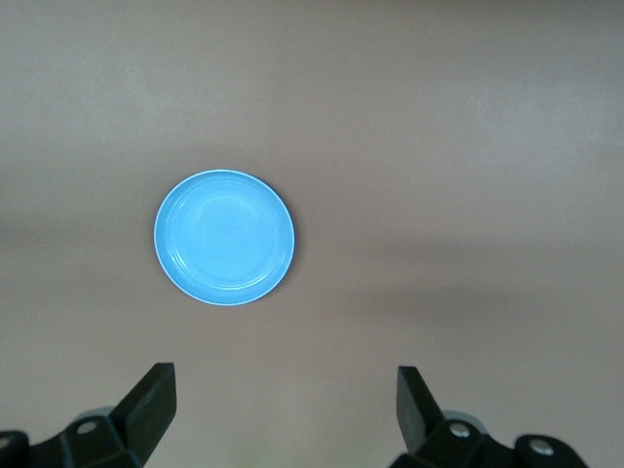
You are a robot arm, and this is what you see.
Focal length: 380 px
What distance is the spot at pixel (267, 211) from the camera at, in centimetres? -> 54.4 centimetres
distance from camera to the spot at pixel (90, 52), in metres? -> 0.498 metres
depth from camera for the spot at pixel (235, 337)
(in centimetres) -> 59.4 centimetres
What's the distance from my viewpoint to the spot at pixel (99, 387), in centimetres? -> 60.3 centimetres
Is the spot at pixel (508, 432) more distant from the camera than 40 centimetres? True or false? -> true
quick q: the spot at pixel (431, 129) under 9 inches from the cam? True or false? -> false
